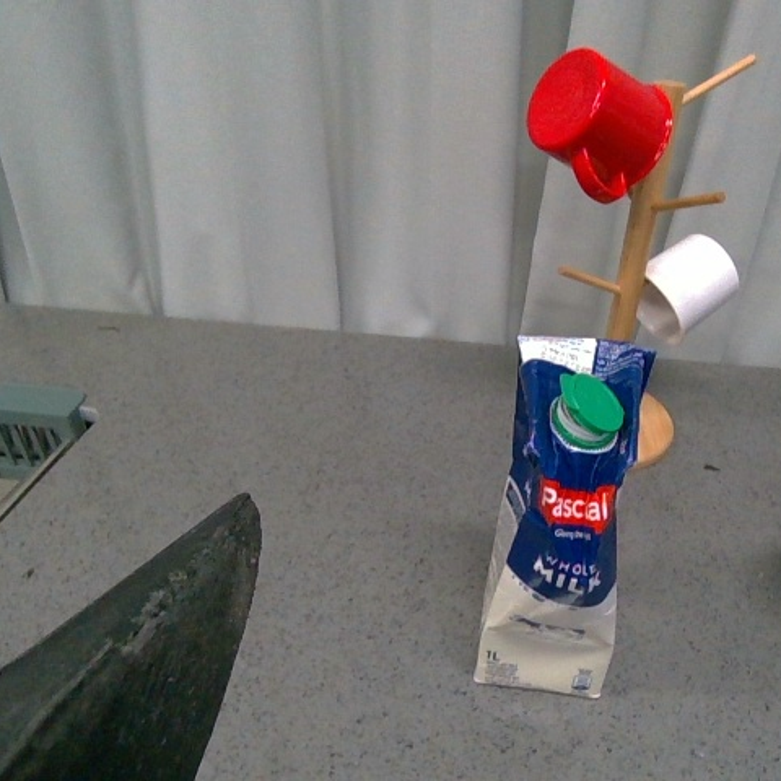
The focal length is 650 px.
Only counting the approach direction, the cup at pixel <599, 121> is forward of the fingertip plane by 347 mm.
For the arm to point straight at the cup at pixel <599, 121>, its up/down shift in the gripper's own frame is 20 mm up.
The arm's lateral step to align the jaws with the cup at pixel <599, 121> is 72 mm to the right.
